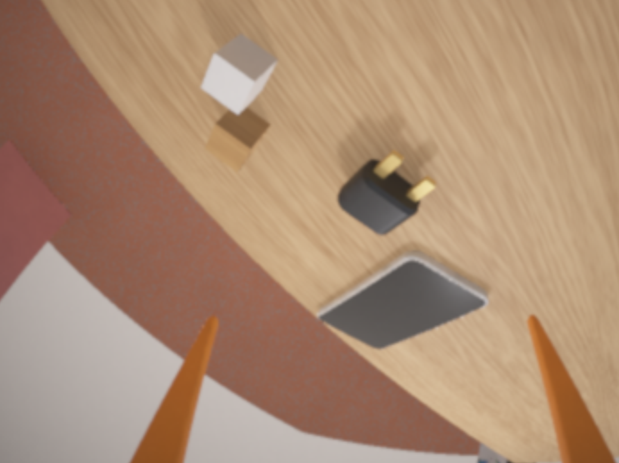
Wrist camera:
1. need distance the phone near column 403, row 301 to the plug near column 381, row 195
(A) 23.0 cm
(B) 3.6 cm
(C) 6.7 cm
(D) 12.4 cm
(D)
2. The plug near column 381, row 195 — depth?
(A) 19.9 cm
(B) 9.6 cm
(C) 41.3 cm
(A)
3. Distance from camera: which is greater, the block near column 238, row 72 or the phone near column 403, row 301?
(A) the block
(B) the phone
(B)
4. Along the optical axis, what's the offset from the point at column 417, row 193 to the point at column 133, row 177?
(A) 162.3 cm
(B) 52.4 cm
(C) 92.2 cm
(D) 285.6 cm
(A)
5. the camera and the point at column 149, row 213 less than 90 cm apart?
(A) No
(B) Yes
(A)
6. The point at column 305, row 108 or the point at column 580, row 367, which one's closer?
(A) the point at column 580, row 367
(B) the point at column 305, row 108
(B)
